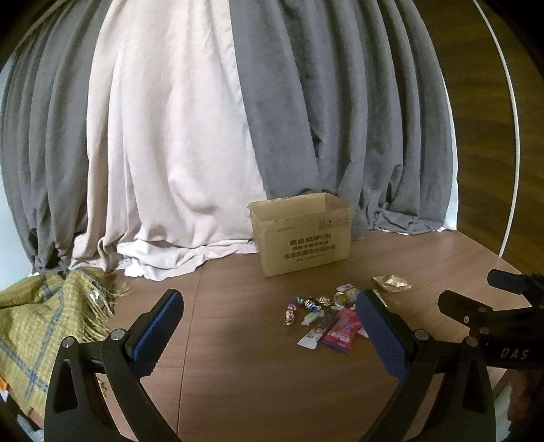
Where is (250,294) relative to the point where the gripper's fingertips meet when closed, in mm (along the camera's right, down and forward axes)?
(-43, 108, 322)

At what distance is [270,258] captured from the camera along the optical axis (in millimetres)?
479

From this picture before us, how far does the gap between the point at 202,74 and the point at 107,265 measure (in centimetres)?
64.5

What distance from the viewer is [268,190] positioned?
24.17 inches

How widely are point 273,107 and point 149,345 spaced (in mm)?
552

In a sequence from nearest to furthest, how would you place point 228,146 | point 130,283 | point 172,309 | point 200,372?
point 172,309
point 200,372
point 228,146
point 130,283

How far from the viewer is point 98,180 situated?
41.1 centimetres

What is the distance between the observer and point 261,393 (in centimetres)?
23.3

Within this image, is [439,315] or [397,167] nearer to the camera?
[439,315]

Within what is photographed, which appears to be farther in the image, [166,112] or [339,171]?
[339,171]

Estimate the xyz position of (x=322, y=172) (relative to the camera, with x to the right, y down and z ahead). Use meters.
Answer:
(0.147, -0.163, 0.556)

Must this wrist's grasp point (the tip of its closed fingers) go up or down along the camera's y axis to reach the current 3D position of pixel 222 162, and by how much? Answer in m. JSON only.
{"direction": "up", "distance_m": 0.199}

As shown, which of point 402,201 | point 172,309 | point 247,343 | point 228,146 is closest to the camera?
point 172,309

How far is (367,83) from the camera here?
18.18 inches

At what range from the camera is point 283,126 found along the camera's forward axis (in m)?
0.490

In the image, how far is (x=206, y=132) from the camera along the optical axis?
43.4cm

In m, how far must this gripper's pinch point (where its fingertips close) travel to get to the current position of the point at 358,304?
0.057

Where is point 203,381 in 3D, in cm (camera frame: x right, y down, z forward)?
(-10.4, 23.7, 25.2)

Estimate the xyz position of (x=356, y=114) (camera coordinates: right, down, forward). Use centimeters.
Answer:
(22.4, -29.8, 44.4)

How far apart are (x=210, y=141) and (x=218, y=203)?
162mm

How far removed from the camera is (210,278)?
51.9cm

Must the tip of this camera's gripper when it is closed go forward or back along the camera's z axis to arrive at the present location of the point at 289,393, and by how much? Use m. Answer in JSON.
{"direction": "forward", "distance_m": 0.099}

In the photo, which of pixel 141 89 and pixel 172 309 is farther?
pixel 141 89

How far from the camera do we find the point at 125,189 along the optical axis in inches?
17.28

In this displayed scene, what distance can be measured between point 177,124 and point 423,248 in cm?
78.3

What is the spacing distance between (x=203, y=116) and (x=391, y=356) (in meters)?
0.511

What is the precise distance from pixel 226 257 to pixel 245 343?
0.326 meters
